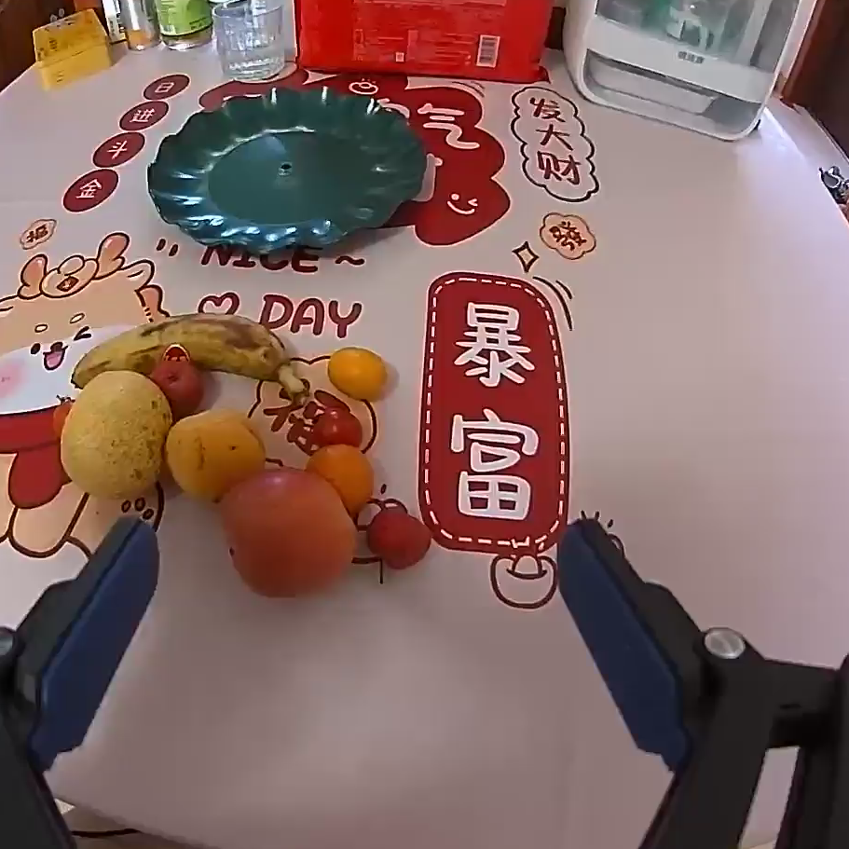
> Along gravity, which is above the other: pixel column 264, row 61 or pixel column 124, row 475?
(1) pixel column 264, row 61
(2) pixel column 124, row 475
(2) pixel column 124, row 475
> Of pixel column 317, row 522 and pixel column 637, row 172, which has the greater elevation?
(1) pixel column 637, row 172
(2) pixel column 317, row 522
(2) pixel column 317, row 522
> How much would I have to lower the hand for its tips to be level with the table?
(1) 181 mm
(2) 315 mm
(1) 181 mm
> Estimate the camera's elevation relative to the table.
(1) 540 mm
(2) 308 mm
(2) 308 mm
